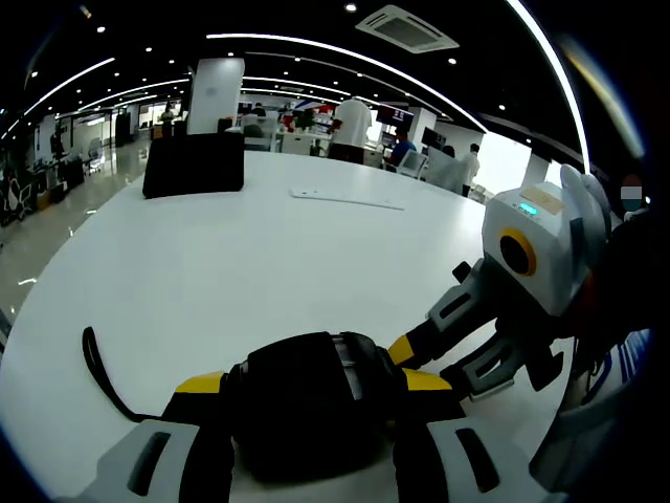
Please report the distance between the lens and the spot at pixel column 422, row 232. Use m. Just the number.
0.45
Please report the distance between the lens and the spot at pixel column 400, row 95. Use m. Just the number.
4.48
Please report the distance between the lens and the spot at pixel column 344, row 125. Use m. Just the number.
2.30
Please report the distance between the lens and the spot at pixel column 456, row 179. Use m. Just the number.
1.66
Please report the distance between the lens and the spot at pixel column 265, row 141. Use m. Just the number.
2.49
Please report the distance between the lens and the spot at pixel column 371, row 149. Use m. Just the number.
3.07
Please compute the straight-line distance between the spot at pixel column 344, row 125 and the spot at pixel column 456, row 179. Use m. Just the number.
1.47
